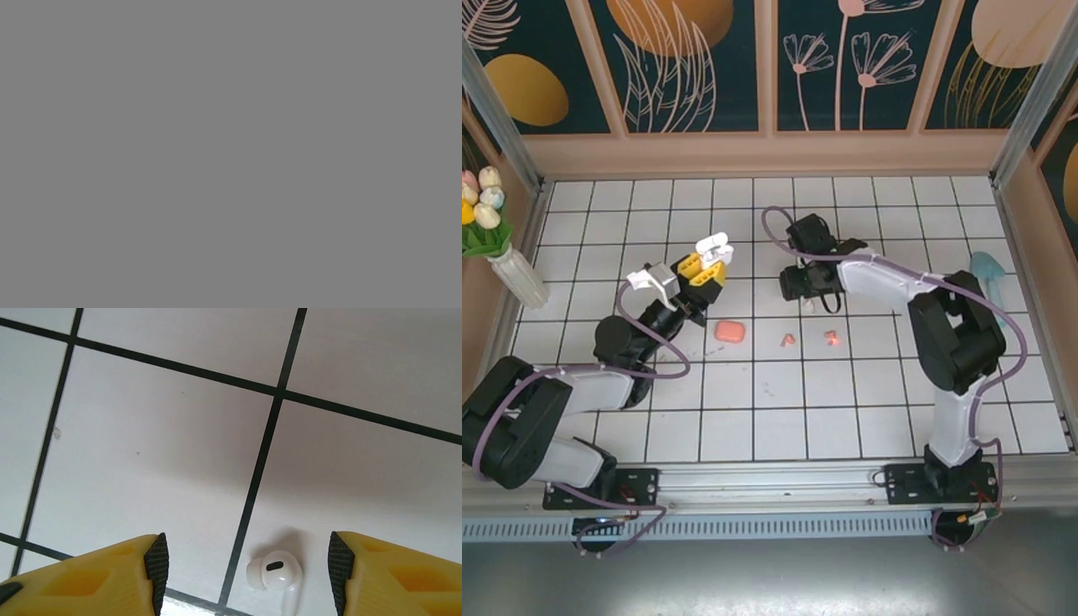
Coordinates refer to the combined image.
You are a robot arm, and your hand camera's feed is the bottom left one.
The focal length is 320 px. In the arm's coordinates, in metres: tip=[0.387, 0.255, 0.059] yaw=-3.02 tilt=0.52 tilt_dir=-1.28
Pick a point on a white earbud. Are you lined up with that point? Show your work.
White earbud: at (272, 571)
Going straight down, the gripper lands at: (256, 516)
Error right in the picture ≈ 0.007 m
Error up in the picture ≈ -0.021 m
Picture right, in the arm's axes = (cos(yaw), sin(yaw)) = (cos(-3.02), sin(-3.02)) = (-0.993, -0.121)
Picture up, in the arm's axes = (-sin(yaw), cos(yaw)) = (0.121, -0.993)
Move = error right × picture right + error up × picture up = 0.007 × (-0.993, -0.121) + (-0.021) × (0.121, -0.993) = (-0.009, 0.020) m
Target = tip + move = (0.387, 0.255) + (-0.009, 0.020) = (0.378, 0.275) m
Length of the move = √((-0.009)² + 0.020²) = 0.022 m
Lined up (within 0.02 m)? 0.022 ≥ 0.02, so no
